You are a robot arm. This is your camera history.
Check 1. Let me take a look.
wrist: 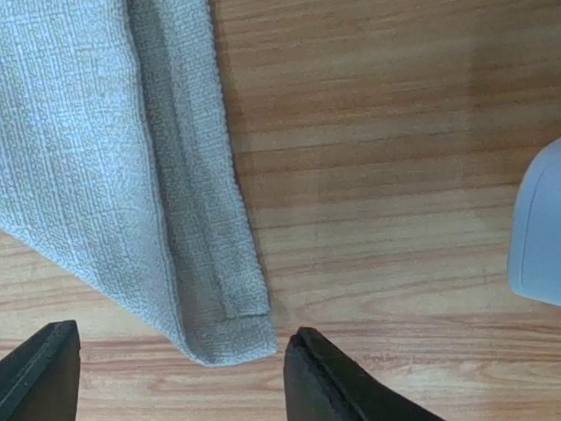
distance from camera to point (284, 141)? About 6.0 inches
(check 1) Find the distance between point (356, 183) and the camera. About 6.2 inches
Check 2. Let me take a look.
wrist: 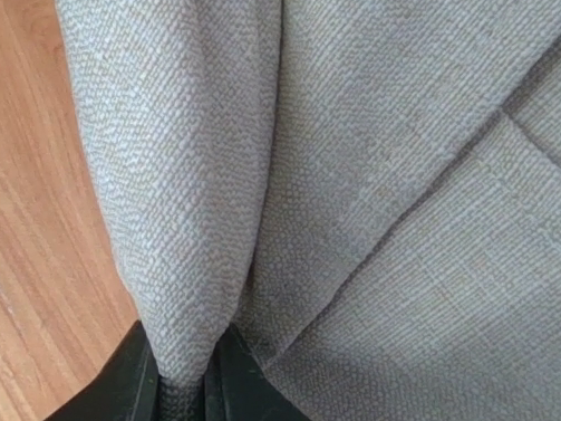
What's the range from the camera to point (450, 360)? About 5.3 inches
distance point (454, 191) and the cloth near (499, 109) About 0.6 inches
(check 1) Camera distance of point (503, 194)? About 6.2 inches
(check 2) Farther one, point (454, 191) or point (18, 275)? Point (18, 275)
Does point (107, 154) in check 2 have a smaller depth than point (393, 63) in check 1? Yes
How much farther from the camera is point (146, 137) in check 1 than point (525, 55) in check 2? 0.8 inches
